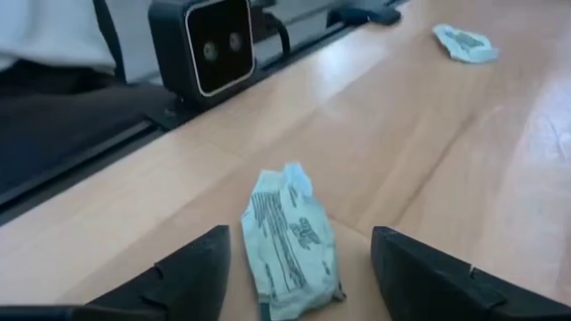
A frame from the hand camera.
How wide is the pale green sachet, for grasping purposes in millimetres?
A gripper closing on the pale green sachet needs an opening of about 29 millimetres.

In this picture, how far from the camera is the pale green sachet in millimetres?
The pale green sachet appears at a camera distance of 107 millimetres.

